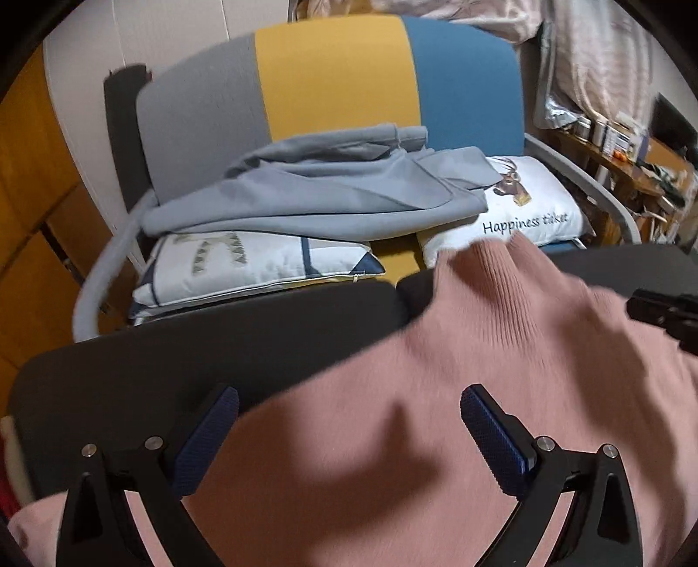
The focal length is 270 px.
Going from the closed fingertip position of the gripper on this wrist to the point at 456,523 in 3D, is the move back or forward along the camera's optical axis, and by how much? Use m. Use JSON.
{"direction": "back", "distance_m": 0.024}

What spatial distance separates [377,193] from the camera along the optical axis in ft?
1.477

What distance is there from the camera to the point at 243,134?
1.702 feet

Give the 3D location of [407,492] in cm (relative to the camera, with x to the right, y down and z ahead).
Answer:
(3.4, 10.7, 12.4)

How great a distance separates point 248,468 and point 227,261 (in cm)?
37.5

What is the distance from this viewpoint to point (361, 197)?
45.2cm

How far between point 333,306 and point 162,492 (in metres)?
0.202

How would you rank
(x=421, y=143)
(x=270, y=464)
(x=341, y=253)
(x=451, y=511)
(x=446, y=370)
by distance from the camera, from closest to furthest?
(x=451, y=511), (x=270, y=464), (x=446, y=370), (x=341, y=253), (x=421, y=143)

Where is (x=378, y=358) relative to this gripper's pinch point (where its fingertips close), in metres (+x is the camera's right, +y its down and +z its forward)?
(0.021, 0.001, 0.045)

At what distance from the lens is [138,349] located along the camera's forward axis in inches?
8.95

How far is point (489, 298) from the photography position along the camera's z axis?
0.192 metres

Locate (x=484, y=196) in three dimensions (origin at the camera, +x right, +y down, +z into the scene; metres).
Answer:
(0.269, -0.215, 0.448)

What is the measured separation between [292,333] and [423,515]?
17.1 cm

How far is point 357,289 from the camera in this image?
0.246m

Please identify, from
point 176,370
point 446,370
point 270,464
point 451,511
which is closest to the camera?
point 451,511

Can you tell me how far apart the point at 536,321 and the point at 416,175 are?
42.4 cm

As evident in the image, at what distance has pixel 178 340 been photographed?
230 millimetres

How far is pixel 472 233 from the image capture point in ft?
1.554

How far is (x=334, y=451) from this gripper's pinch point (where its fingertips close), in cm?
5.3

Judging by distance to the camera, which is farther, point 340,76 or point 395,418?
point 340,76

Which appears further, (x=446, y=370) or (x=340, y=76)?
(x=340, y=76)

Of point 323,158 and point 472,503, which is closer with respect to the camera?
point 472,503

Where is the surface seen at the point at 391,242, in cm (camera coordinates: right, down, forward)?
(9.0, -12.9, 53.7)

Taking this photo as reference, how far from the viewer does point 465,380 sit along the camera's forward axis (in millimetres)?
161

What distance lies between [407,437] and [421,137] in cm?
64.0

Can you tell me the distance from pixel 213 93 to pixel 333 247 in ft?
1.694

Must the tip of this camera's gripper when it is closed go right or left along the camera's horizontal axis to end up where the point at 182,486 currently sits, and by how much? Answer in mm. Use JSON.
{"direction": "left", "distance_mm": 49}
